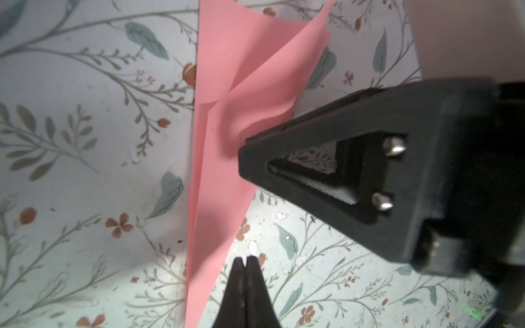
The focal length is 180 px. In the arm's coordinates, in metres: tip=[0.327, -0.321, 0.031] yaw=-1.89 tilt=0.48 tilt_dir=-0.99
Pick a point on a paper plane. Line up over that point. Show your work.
Paper plane: at (215, 176)
Spot straight below the gripper: (232, 240)
Offset right in the picture ≈ -0.010 m
Offset up in the picture ≈ 0.040 m
Picture right, in the arm's axes = (cos(yaw), sin(yaw)) = (cos(-1.89), sin(-1.89)) = (-0.314, -0.949)
Picture up, in the arm's axes = (-sin(yaw), cos(yaw)) = (0.949, -0.314)
Move = offset right · picture right + offset up · picture up = -0.010 · (-0.314, -0.949) + 0.040 · (0.949, -0.314) = (0.041, -0.003) m
New position = tip + move = (0.327, -0.321) + (0.041, -0.003) = (0.368, -0.324) m
Distance to move = √(0.041² + (-0.003)²) = 0.041 m
Lined up before the move (within 0.02 m)? 0.041 ≥ 0.02, so no
